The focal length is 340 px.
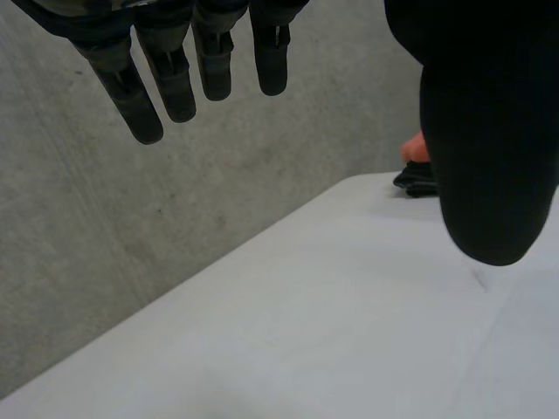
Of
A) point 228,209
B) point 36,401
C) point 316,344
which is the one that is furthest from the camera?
point 228,209

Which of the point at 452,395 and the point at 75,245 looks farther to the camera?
the point at 75,245

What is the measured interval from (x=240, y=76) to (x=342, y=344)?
24.86 inches

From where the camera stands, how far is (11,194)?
1.717 feet

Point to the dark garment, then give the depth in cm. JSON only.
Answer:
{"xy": [417, 182], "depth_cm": 65.3}

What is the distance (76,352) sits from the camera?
57.7 cm

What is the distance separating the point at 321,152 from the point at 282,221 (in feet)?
0.80

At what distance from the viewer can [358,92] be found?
1.04 m

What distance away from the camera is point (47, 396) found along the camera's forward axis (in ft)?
1.57

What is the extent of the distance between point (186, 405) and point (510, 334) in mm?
327

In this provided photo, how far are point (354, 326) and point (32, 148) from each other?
55.1 centimetres

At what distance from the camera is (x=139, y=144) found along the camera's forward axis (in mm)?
642

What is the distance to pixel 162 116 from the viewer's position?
0.67 m

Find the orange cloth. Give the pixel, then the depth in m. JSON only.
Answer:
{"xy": [417, 149], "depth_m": 0.666}

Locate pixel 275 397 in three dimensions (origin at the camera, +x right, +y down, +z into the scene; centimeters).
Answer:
(-0.5, 18.1, 33.2)

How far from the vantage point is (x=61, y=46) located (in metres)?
0.56

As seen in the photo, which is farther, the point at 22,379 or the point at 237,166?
the point at 237,166

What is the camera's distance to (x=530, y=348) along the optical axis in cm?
28.7

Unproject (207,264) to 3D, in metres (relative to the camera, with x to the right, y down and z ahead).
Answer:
(-0.156, 0.111, 0.734)
